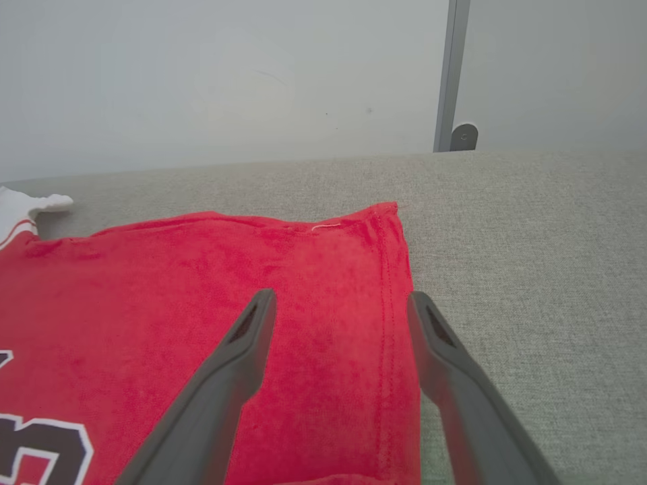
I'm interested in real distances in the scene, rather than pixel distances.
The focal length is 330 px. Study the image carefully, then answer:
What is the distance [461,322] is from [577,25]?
540 millimetres

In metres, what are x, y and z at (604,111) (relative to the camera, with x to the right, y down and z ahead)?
(0.474, -0.221, 0.532)

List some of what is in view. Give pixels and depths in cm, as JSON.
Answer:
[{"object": "garment", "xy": [162, 283], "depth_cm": 21.9}, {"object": "pale wall", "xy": [175, 80], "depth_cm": 50.8}, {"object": "metal post", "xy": [448, 74], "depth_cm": 47.0}, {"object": "grey cushion", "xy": [581, 270], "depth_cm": 19.3}]

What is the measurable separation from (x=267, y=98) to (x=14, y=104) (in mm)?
445

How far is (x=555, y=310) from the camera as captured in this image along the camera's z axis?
0.579 ft

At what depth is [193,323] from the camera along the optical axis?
0.195 metres

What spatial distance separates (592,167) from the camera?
0.900 ft

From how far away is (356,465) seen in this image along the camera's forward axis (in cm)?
13.4

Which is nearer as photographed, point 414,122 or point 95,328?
point 95,328

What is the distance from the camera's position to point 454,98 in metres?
0.514

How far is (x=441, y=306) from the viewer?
18.6 centimetres

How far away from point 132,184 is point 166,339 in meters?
0.211

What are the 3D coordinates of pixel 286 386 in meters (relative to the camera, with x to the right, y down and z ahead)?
(-0.017, 0.069, 0.161)

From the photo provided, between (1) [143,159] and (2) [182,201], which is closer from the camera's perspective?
(2) [182,201]

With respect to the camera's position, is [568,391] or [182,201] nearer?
[568,391]

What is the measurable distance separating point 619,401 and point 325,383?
0.134 m

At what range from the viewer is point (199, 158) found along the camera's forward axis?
1.969ft

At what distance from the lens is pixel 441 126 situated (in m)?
0.522
